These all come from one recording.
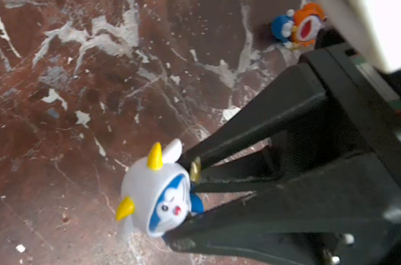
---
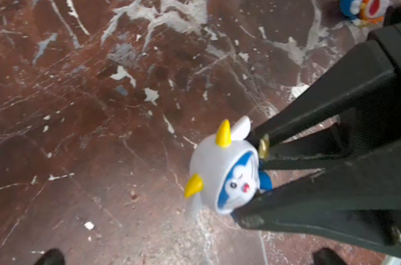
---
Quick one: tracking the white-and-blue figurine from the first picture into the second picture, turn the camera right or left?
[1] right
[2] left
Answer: 1
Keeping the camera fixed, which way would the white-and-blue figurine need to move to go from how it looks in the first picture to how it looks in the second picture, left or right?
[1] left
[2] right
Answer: 2
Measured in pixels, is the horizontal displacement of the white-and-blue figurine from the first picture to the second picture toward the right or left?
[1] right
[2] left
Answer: 1
